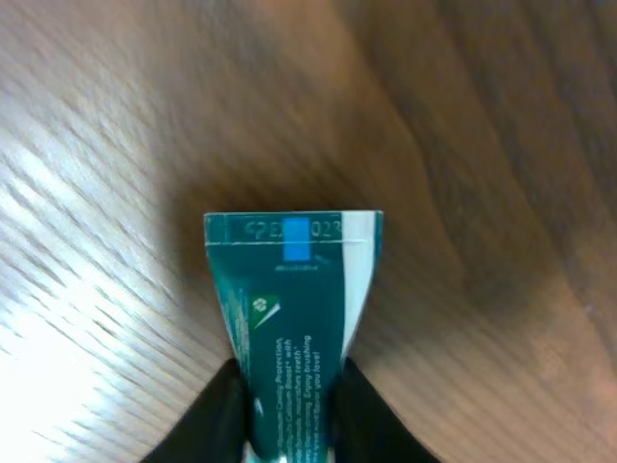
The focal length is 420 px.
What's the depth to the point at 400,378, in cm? About 11 centimeters.
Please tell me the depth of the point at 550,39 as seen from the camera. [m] About 0.08 meters.
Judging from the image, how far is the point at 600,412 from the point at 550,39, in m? About 0.11 meters.
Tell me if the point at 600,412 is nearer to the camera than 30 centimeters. Yep.
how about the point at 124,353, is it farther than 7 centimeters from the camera Yep.
